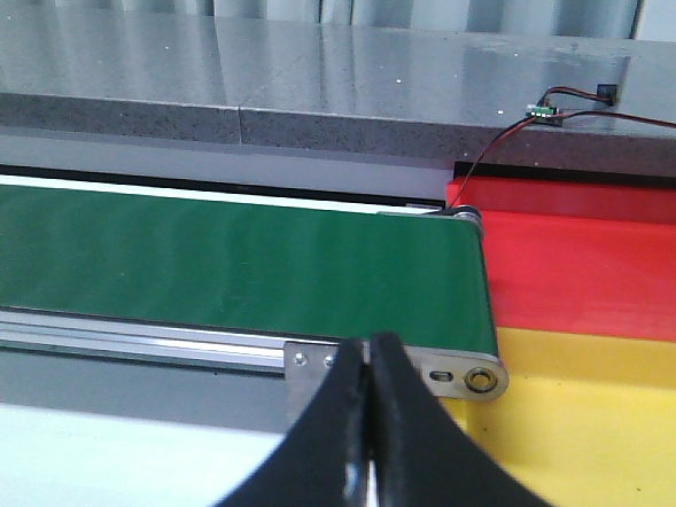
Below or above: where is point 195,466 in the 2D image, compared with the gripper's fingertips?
In the 2D image, point 195,466 is below the gripper's fingertips.
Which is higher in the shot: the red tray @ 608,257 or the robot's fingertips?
The red tray @ 608,257 is higher in the shot.
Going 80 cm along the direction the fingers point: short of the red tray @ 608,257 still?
Nope.
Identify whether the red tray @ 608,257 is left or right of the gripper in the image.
For the red tray @ 608,257, it's right.
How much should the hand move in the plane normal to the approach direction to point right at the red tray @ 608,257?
Move the gripper 21.2 cm to the right and 13.2 cm down.
